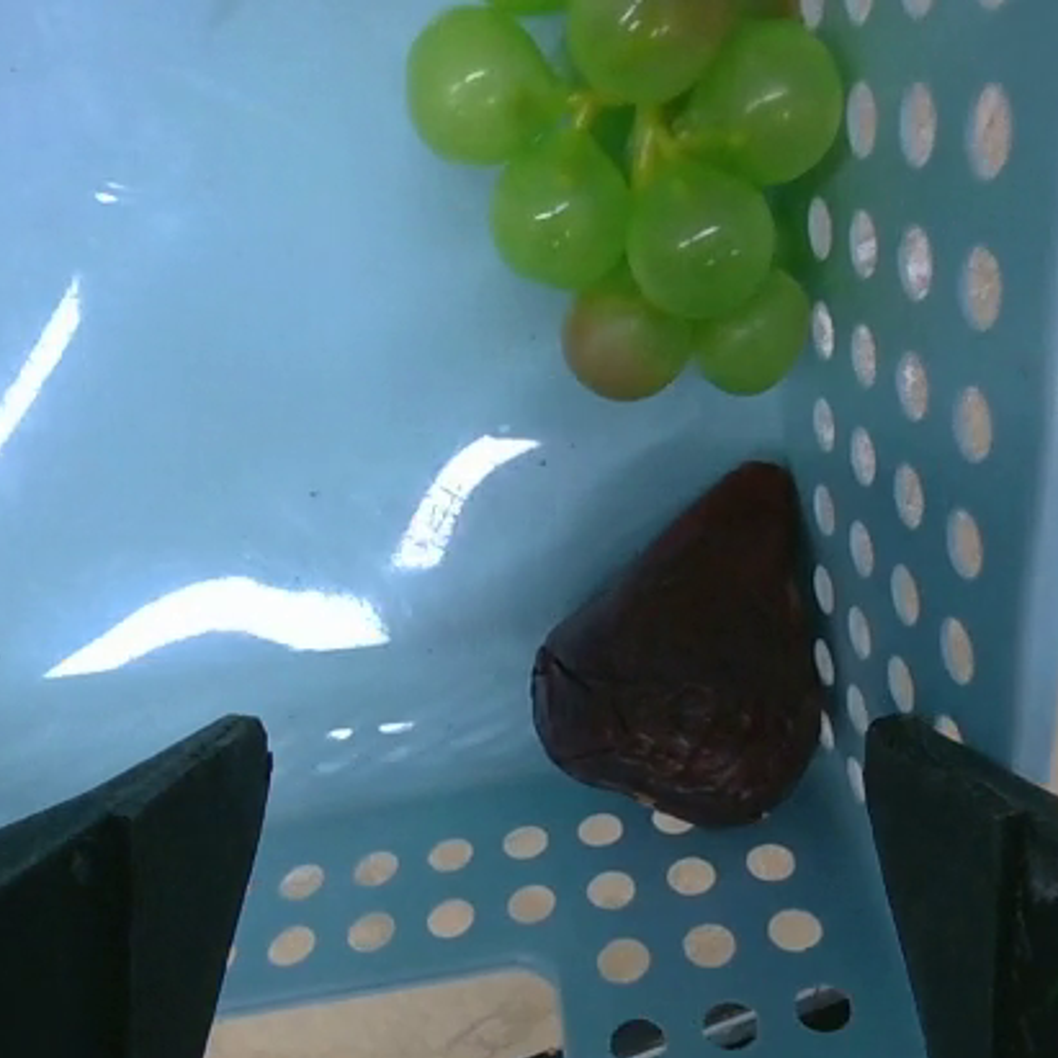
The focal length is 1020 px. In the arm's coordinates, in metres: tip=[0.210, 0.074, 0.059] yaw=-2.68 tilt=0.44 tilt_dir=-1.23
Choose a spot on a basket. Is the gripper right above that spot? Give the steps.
Basket: at (158, 410)
Where the gripper would land: (559, 678)
Offset right in the image ≈ -0.067 m
Offset up in the image ≈ 0.039 m
Image right, in the arm's axes = (cos(yaw), sin(yaw)) = (cos(-2.68), sin(-2.68)) = (-0.895, -0.445)
Image up, in the arm's axes = (-sin(yaw), cos(yaw)) = (0.445, -0.895)
Move = offset right × image right + offset up × image up = -0.067 × (-0.895, -0.445) + 0.039 × (0.445, -0.895) = (0.077, -0.005) m
New position = tip + move = (0.210, 0.074) + (0.077, -0.005) = (0.287, 0.069) m
Length of the move = √(0.077² + (-0.005)²) = 0.077 m
Lined up (within 0.02 m)? 0.077 ≥ 0.02, so no
